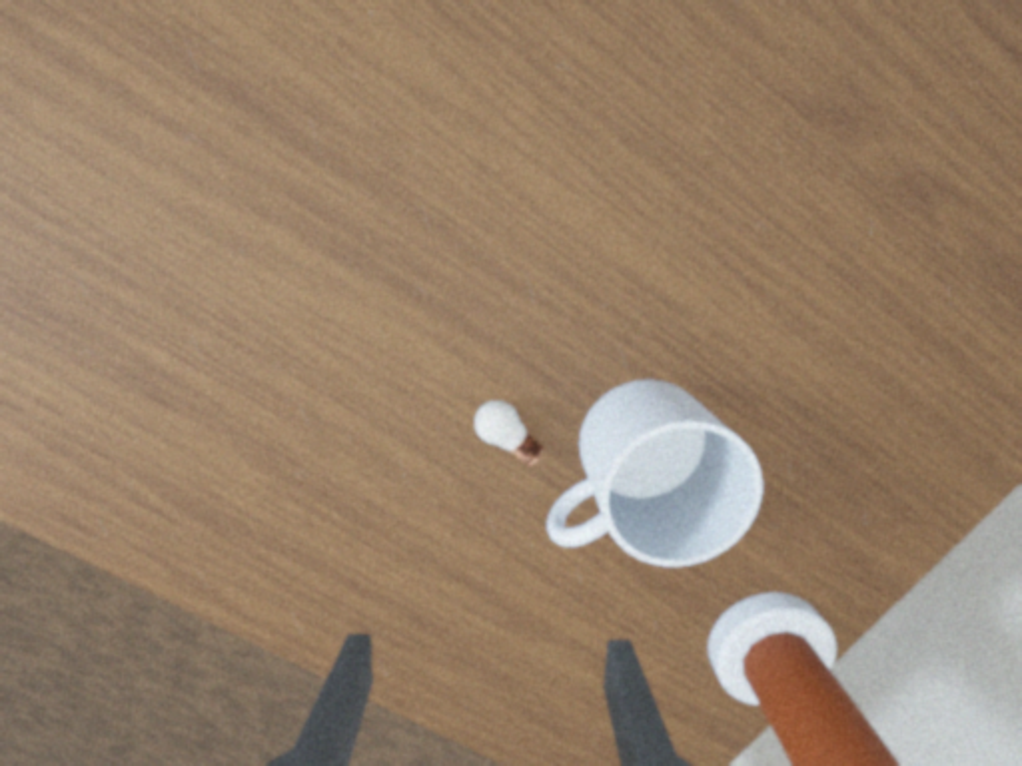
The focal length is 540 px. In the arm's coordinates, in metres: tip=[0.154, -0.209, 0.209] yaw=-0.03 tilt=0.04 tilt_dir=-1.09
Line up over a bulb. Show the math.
Bulb: at (508, 431)
Going straight down, the gripper lands at: (490, 406)
Offset right in the picture ≈ 0.011 m
Offset up in the picture ≈ -0.015 m
Picture right, in the arm's axes = (cos(yaw), sin(yaw)) = (cos(-0.03), sin(-0.03)) = (1.000, -0.030)
Picture up, in the arm's axes = (-sin(yaw), cos(yaw)) = (0.030, 1.000)
Move = offset right · picture right + offset up · picture up = 0.011 · (1.000, -0.030) + (-0.015) · (0.030, 1.000) = (0.011, -0.015) m
New position = tip + move = (0.154, -0.209) + (0.011, -0.015) = (0.165, -0.224) m
Distance to move = √(0.011² + (-0.015)²) = 0.019 m
Already lined up (within 0.02 m)? 0.019 < 0.02, so yes
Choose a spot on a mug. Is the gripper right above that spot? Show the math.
Mug: at (663, 477)
Going straight down, the gripper lands at: (490, 406)
Offset right in the picture ≈ 0.122 m
Offset up in the picture ≈ -0.055 m
Picture right, in the arm's axes = (cos(yaw), sin(yaw)) = (cos(-0.03), sin(-0.03)) = (1.000, -0.030)
Picture up, in the arm's axes = (-sin(yaw), cos(yaw)) = (0.030, 1.000)
Move = offset right · picture right + offset up · picture up = 0.122 · (1.000, -0.030) + (-0.055) · (0.030, 1.000) = (0.120, -0.059) m
New position = tip + move = (0.154, -0.209) + (0.120, -0.059) = (0.274, -0.268) m
Distance to move = √(0.120² + (-0.059)²) = 0.134 m
Lined up (within 0.02 m)? 0.134 ≥ 0.02, so no
